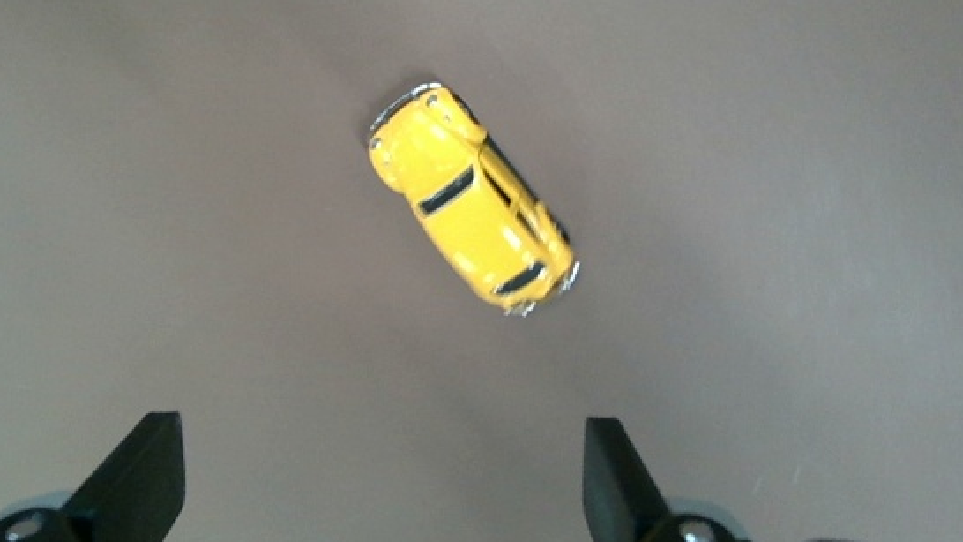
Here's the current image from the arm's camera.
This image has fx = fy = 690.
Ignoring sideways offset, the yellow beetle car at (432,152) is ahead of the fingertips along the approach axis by 12.5 centimeters.
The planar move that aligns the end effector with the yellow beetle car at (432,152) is 1.1 centimeters right and 5.8 centimeters up.
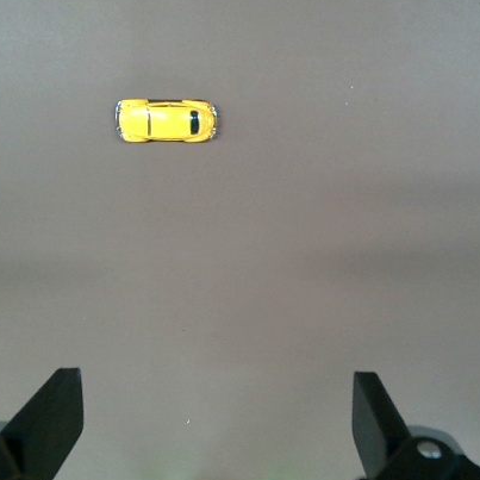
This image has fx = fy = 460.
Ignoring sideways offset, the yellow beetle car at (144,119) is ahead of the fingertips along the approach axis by 35.6 centimeters.
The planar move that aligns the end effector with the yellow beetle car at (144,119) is 10.3 centimeters left and 12.2 centimeters up.
